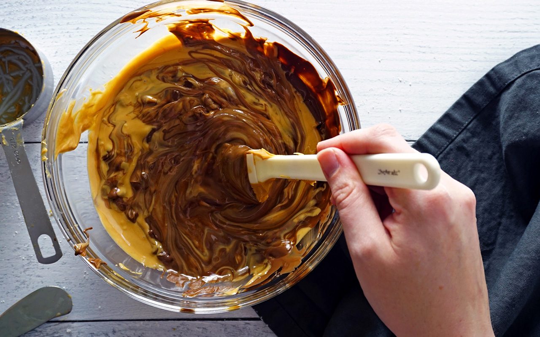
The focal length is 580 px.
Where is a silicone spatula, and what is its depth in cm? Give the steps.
Position in the image: (365, 165)
Edge pixels: (247, 165), (440, 172)
Size in pixels = √((440 - 247)² + (172 - 165)²) = 193 px
True size ≈ 12.5 cm
Depth = focal length · true size / size in pixels = 580 · 12.5 / 193 = 37.6 cm
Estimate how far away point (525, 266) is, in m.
0.507
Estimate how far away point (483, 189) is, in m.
0.533
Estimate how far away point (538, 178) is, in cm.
53.3
